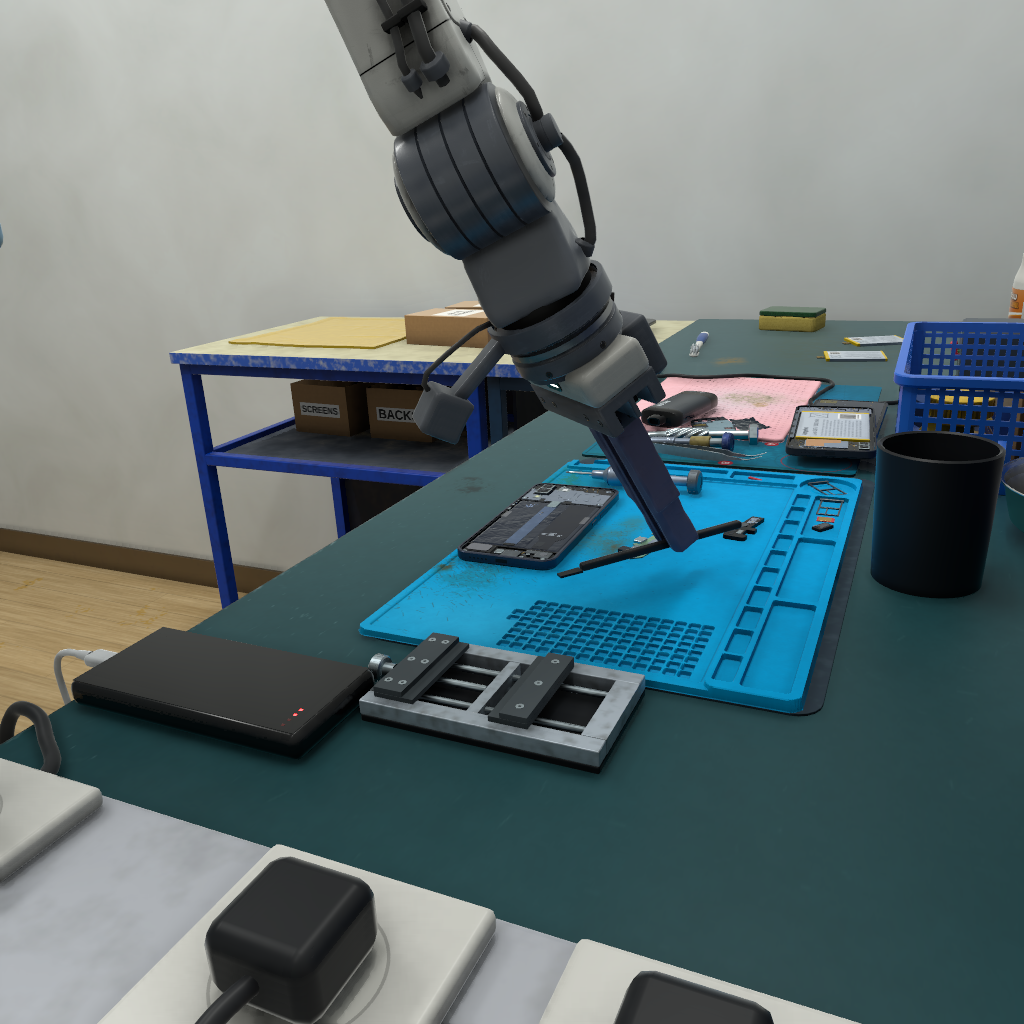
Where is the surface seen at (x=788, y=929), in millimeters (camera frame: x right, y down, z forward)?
(95, 143, 307)

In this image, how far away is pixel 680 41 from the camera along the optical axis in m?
1.57

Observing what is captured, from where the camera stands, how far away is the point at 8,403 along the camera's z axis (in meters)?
2.62

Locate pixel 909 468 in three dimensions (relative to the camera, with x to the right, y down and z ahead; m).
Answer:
(0.230, -0.025, 0.519)

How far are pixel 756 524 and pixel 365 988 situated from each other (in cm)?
47.3

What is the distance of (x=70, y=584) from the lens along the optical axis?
101.32 inches

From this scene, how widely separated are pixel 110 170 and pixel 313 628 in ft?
6.75

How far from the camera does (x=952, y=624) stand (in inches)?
19.91

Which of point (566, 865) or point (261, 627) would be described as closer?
point (566, 865)

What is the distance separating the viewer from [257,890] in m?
0.25

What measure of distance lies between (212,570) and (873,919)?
2.37 meters

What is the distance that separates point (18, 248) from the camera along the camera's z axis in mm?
2398

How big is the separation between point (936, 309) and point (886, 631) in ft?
4.04

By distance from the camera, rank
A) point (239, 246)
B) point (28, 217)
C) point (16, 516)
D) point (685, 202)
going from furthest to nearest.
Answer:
point (16, 516)
point (28, 217)
point (239, 246)
point (685, 202)

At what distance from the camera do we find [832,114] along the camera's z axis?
150.7 centimetres

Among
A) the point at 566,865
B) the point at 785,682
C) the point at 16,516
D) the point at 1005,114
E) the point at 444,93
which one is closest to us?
the point at 566,865

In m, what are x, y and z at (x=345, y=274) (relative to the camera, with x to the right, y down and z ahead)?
(-0.371, -0.530, 2.003)

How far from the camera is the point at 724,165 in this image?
1.60 meters

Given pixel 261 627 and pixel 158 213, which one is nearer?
pixel 261 627

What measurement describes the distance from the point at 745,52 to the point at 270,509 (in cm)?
151.3

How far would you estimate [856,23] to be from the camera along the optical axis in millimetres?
1451

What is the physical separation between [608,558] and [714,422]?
417mm

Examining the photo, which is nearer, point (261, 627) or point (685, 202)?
point (261, 627)
